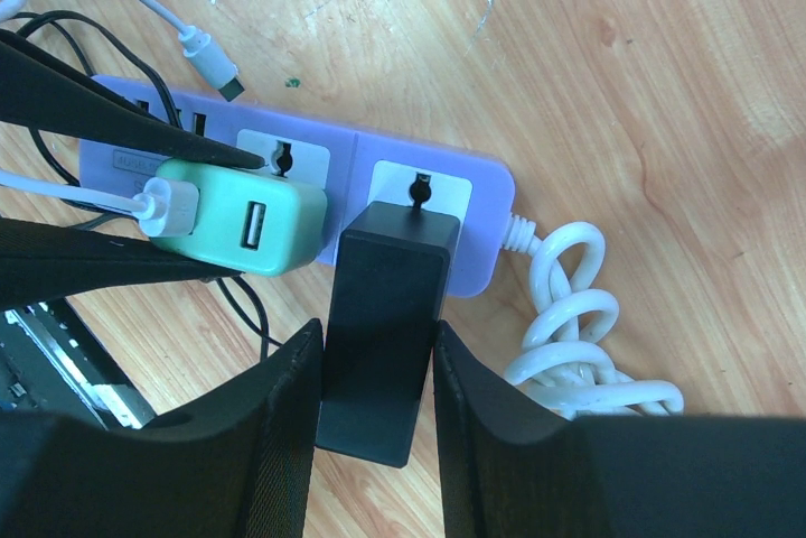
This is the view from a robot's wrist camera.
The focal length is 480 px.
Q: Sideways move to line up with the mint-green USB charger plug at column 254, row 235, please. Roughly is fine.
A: Left: 0.03 m.
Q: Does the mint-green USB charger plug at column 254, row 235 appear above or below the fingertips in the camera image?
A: Above.
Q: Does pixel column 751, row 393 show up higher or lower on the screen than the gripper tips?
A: Lower.
